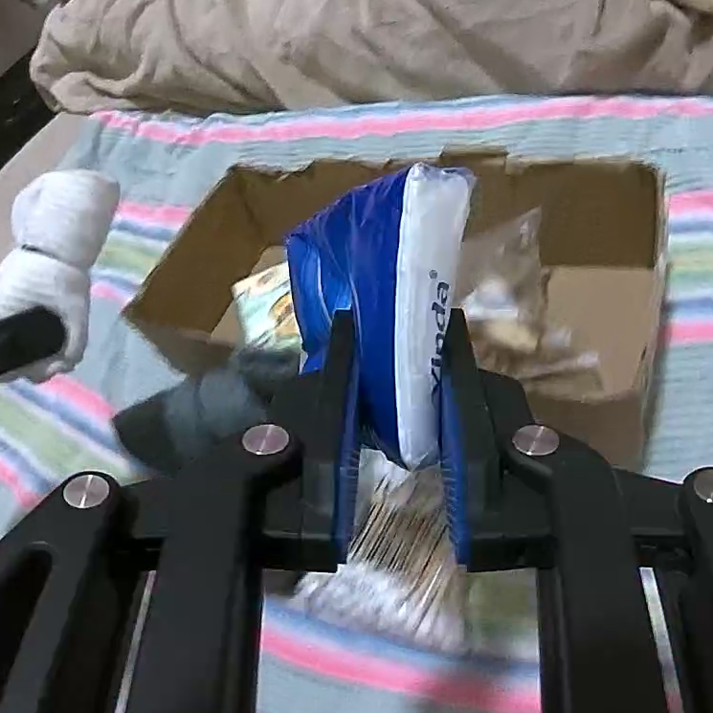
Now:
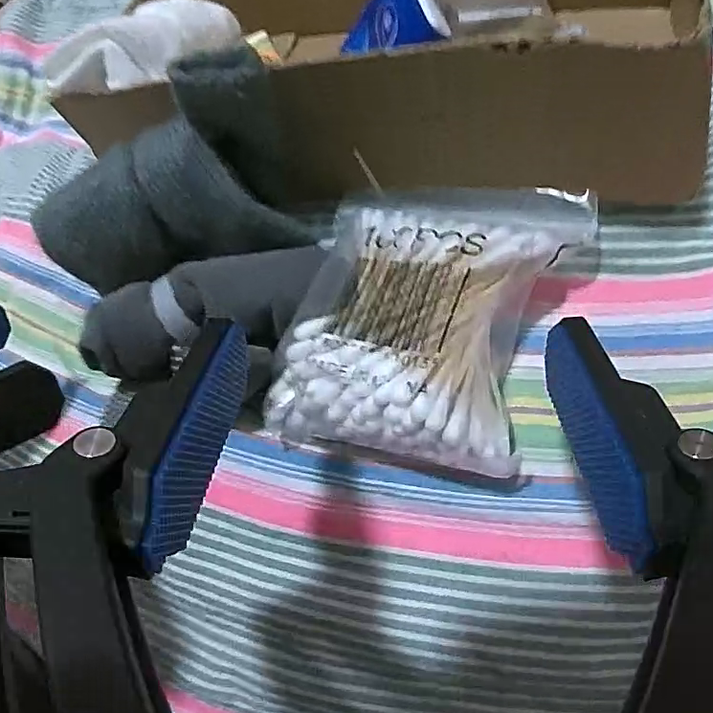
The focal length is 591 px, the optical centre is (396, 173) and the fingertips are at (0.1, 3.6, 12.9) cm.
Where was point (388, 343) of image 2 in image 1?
[386, 566]
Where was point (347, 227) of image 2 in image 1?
[365, 468]
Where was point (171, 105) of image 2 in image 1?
[233, 368]
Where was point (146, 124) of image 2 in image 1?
[211, 366]
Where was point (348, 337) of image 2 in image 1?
[360, 557]
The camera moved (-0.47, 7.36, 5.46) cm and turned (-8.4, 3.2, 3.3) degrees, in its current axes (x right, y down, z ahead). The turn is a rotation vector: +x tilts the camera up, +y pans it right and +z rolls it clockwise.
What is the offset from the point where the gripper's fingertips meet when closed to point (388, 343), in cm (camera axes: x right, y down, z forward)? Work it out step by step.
Same point in image 1: (386, 566)
Lens distortion: too large to triangulate
Estimated depth ≈ 14.6 cm
Right of the camera = (x - centre x) · depth / focal length = (388 - 396) · 14.6 / 591 = -0.2 cm
Down from the camera = (y - centre y) · depth / focal length = (343 - 173) · 14.6 / 591 = 4.2 cm
Offset = (right, down, depth) - fingertips = (-0.2, 4.2, 14.6) - (0.1, 3.6, 12.9) = (-0.3, 0.6, 1.7) cm
If I closed now, would that point be between the fingertips? maybe
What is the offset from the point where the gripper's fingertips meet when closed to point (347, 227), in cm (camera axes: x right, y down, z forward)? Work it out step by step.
Same point in image 1: (365, 468)
Lens distortion: too large to triangulate
Estimated depth ≈ 19.1 cm
Right of the camera = (x - centre x) · depth / focal length = (347 - 396) · 19.1 / 591 = -1.6 cm
Down from the camera = (y - centre y) · depth / focal length = (227 - 173) · 19.1 / 591 = 1.7 cm
Offset = (right, down, depth) - fingertips = (-1.6, 1.7, 19.1) - (0.1, 3.6, 12.9) = (-1.7, -1.9, 6.2) cm
If I closed now, would that point be between the fingertips? no
